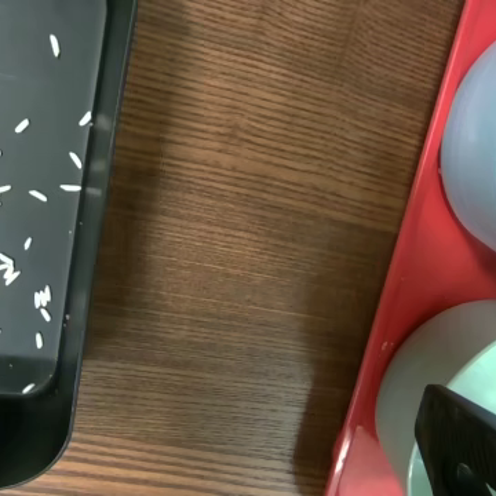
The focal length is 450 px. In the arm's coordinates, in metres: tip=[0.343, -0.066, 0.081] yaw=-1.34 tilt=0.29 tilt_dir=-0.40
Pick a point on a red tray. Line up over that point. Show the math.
Red tray: pixel (447, 270)
Going straight down, the gripper lands at: (163, 282)
Offset right in the picture ≈ 0.132 m
Offset up in the picture ≈ 0.001 m
Picture right, in the arm's axes = (cos(yaw), sin(yaw)) = (cos(-1.34), sin(-1.34)) = (0.229, -0.973)
Picture up, in the arm's axes = (-sin(yaw), cos(yaw)) = (0.973, 0.229)
Move = offset right · picture right + offset up · picture up = 0.132 · (0.229, -0.973) + 0.001 · (0.973, 0.229) = (0.031, -0.128) m
Goal = tip + move = (0.343, -0.066) + (0.031, -0.128) = (0.374, -0.194) m
Length of the move = √(0.031² + (-0.128)²) = 0.132 m
Already lined up (within 0.02 m)? 0.132 ≥ 0.02, so no
